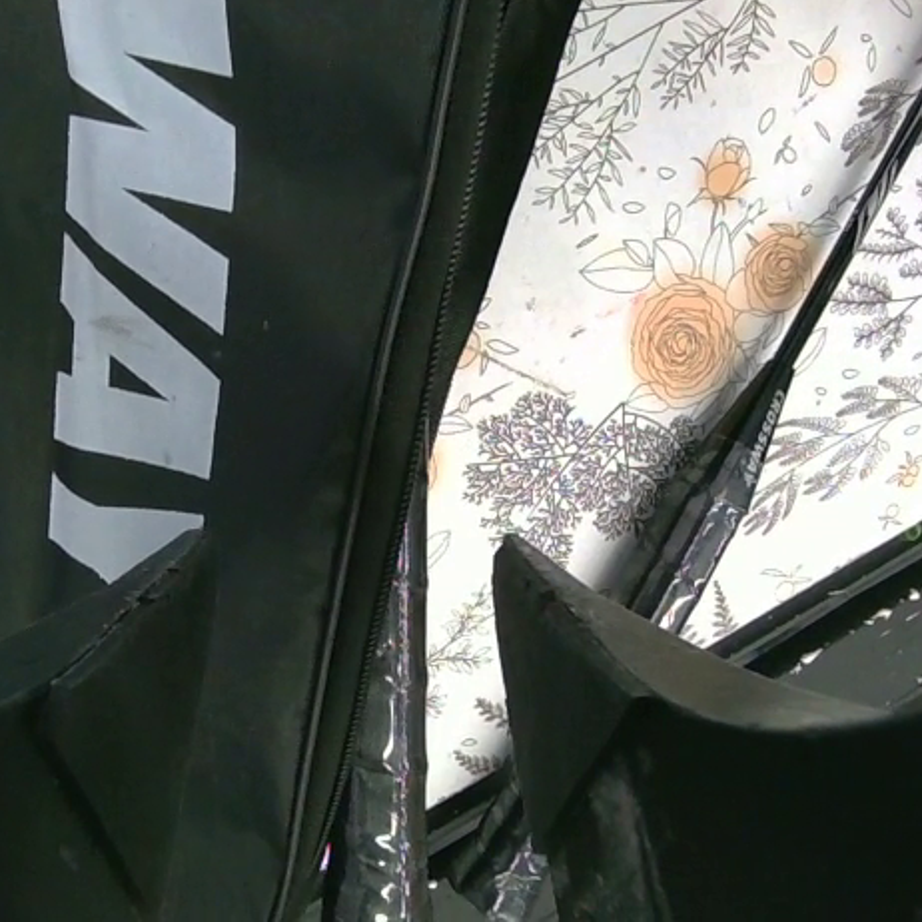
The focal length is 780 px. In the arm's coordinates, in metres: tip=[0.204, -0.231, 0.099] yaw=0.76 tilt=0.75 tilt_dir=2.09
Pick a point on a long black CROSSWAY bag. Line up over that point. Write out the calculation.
Long black CROSSWAY bag: pixel (214, 192)
Going straight down, the gripper lands at: (297, 482)
Gap right in the image ≈ -0.022 m
Gap up in the image ≈ 0.079 m
Image right, in the arm's axes = (cos(yaw), sin(yaw)) = (cos(0.76), sin(0.76)) = (0.725, 0.689)
Image up, in the arm's axes = (-sin(yaw), cos(yaw)) = (-0.689, 0.725)
Move = gap right × image right + gap up × image up = -0.022 × (0.725, 0.689) + 0.079 × (-0.689, 0.725) = (-0.070, 0.042) m
New position = tip + move = (0.204, -0.231) + (-0.070, 0.042) = (0.134, -0.189) m
Length of the move = √((-0.070)² + 0.042²) = 0.082 m
Lined up already (within 0.02 m)? 0.082 ≥ 0.02, so no
